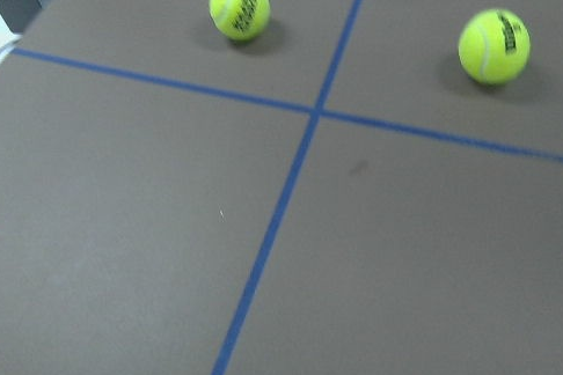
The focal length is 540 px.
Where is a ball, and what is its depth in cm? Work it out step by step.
Location: (495, 38)
Edges: (494, 8), (494, 83)
Apparent span = 83 - 8 = 75 px
True span: about 7.2 cm
Depth = focal length * true span / apparent span = 540 * 7.2 / 75 = 51.8 cm
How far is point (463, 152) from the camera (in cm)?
50.1
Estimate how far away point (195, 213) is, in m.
0.496
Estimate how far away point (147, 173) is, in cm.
52.9
